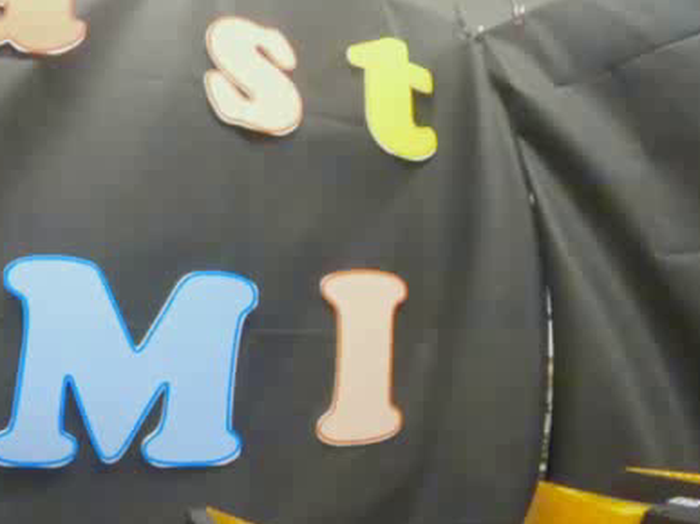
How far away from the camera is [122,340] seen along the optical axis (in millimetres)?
718

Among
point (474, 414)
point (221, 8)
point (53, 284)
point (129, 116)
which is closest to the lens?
point (53, 284)

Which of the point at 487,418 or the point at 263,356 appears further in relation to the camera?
the point at 487,418

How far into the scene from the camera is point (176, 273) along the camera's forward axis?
0.783 meters

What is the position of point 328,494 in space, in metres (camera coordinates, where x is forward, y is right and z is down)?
(0.897, 0.000, 0.419)

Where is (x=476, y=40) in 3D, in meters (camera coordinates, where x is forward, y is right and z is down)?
(1.278, 0.362, -0.555)

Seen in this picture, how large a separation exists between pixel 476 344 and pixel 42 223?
2.664ft

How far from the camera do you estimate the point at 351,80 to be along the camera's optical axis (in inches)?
41.84

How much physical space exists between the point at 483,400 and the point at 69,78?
96.8 cm

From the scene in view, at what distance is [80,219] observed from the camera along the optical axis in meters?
0.712

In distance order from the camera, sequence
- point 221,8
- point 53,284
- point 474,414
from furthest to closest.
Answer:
point 474,414, point 221,8, point 53,284

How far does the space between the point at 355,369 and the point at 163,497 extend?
0.378m

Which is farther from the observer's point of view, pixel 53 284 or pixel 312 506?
pixel 312 506

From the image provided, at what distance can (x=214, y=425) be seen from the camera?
2.576 ft

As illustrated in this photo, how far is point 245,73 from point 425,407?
72.2cm

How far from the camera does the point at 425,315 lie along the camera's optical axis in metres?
1.062

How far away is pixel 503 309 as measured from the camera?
1.133m

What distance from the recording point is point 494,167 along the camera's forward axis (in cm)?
119.2

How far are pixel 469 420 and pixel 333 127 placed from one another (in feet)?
2.124

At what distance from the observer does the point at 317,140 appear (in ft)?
3.214

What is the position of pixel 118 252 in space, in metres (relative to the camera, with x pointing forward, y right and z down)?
(0.737, -0.313, -0.016)

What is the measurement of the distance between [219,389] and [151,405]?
0.104m

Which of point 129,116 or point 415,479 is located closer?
point 129,116
